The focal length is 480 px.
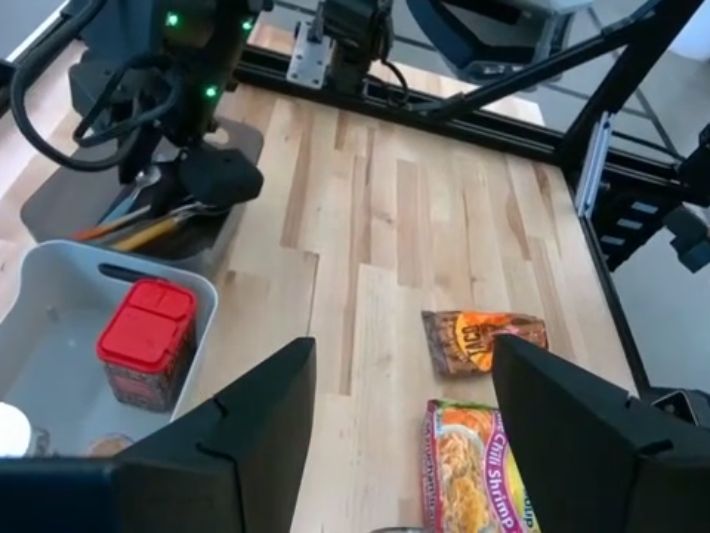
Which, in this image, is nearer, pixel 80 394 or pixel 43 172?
pixel 80 394

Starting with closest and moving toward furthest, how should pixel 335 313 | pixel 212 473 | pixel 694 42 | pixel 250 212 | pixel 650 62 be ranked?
pixel 212 473, pixel 335 313, pixel 250 212, pixel 650 62, pixel 694 42

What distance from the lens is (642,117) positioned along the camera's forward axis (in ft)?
9.57

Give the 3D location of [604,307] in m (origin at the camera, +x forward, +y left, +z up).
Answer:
(0.580, -0.306, -0.050)

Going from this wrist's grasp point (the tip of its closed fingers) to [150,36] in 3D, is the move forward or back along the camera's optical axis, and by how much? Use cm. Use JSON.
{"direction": "forward", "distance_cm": 17.9}

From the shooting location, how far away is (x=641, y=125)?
9.370ft

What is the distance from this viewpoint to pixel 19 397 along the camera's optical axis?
0.35 m

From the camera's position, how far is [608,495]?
64 millimetres

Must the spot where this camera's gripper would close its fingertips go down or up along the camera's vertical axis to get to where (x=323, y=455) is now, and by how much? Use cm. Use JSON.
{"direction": "down", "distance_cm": 13.2}

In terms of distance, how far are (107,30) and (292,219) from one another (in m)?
0.27

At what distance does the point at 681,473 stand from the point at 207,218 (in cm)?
45.3

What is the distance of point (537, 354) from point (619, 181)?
794 millimetres

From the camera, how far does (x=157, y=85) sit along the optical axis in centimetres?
34.2

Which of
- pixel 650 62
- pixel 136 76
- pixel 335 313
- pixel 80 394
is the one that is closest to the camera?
pixel 136 76

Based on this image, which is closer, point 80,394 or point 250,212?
point 80,394

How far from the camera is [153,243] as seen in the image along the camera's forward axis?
0.43 m

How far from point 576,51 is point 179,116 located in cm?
52.2

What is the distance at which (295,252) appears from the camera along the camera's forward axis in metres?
0.51

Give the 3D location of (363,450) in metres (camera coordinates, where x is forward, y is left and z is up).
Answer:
(0.395, -0.007, -0.153)

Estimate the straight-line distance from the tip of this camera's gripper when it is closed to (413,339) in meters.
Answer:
0.38

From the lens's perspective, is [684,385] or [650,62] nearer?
[650,62]

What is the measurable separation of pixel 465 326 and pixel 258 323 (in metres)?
0.21

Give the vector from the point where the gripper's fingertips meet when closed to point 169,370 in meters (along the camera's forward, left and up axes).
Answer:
(0.218, 0.139, -0.051)

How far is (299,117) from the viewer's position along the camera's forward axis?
0.66 metres

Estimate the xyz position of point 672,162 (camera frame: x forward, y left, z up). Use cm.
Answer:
(81.0, -54.7, 18.0)

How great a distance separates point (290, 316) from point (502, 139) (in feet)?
1.51

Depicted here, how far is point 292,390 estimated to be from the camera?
8.2 centimetres
